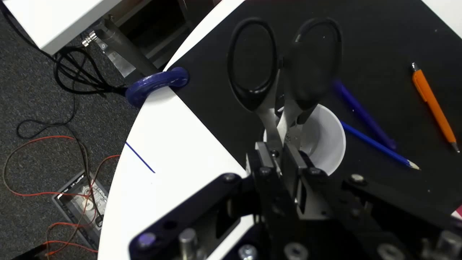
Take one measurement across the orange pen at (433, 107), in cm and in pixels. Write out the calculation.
Actual span ≈ 13.7 cm
Edge pixels: (411, 64), (455, 149)
Apparent span = sqrt((455 - 411)^2 + (149 - 64)^2) = 96 px
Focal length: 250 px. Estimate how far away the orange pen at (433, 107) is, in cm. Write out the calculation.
Distance = focal length * actual span / apparent span = 250 * 13.7 / 96 = 35.7 cm
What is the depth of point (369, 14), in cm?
37.7
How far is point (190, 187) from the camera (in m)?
0.368
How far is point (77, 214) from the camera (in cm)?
109.0
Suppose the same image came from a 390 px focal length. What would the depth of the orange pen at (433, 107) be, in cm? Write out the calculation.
Distance = focal length * actual span / apparent span = 390 * 13.7 / 96 = 55.7 cm
